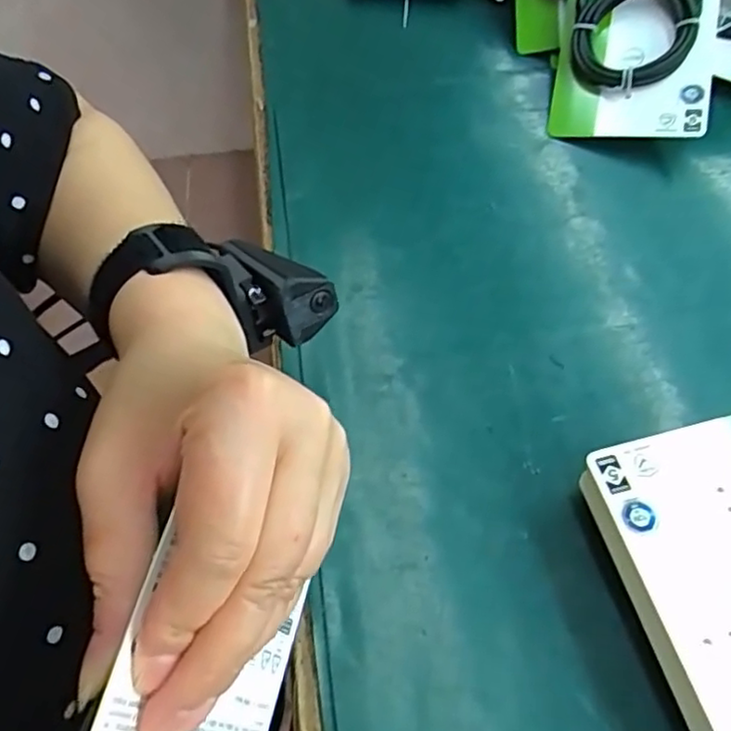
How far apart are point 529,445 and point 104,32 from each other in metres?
1.352

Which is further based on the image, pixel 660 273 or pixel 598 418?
pixel 660 273

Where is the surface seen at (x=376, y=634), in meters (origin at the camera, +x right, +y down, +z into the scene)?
(0.005, 0.120, 0.292)

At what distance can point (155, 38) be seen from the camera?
1.242 metres

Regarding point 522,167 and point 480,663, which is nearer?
point 480,663

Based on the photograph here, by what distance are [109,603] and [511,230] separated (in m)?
0.322

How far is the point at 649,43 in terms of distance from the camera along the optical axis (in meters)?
0.455

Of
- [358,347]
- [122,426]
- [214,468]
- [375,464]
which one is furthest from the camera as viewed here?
[358,347]

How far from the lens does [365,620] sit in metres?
0.295

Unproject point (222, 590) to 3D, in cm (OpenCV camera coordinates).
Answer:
(-3.6, 5.7, 16.5)

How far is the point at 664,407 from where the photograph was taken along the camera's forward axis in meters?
0.345

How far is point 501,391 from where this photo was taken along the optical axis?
0.354 metres

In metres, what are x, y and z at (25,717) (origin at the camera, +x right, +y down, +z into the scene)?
(-0.104, 0.108, 0.201)

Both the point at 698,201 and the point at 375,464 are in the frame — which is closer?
the point at 375,464

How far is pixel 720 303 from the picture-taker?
379 millimetres

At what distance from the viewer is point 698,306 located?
14.86 inches

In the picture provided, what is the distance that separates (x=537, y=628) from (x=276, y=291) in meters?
0.188

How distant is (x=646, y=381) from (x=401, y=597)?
0.574 feet

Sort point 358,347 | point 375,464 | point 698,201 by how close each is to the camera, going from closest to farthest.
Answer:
point 375,464 < point 358,347 < point 698,201

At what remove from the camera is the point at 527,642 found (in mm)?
289

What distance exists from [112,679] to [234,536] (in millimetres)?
49

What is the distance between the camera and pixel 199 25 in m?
1.158

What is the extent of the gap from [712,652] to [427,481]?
13.7 cm
